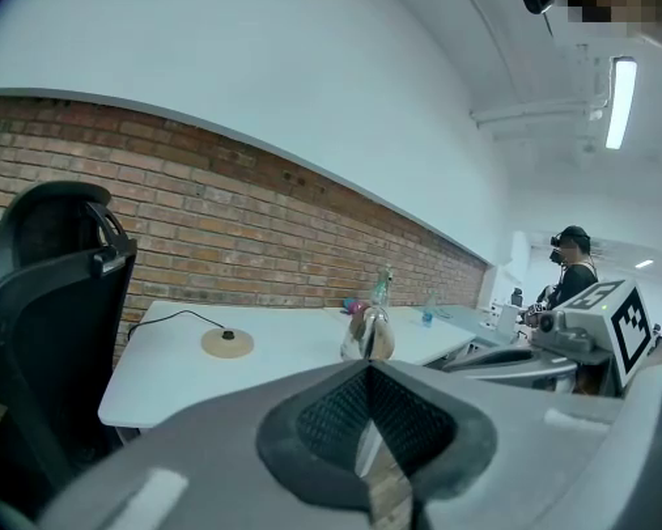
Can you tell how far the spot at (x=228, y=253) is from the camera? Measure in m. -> 0.83 m
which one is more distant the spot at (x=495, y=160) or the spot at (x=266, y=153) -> The spot at (x=495, y=160)
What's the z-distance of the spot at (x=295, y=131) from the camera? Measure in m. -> 0.73 m
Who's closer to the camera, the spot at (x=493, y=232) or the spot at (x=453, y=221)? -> The spot at (x=453, y=221)
